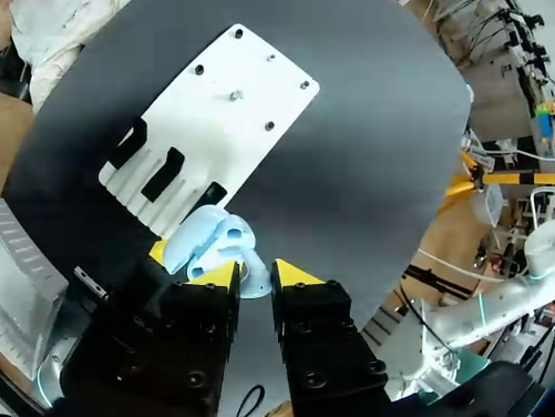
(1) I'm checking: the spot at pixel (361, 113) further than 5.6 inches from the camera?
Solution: yes
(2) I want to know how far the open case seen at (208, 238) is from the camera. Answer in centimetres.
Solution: That's 12.7 centimetres.
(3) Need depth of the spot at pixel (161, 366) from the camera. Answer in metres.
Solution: Around 0.052 metres.
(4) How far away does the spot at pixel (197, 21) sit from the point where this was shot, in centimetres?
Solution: Around 25.0 centimetres.
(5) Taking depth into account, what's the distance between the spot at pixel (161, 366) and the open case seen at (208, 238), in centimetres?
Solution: ~8.1 centimetres
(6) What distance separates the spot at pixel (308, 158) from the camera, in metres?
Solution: Around 0.312 metres.
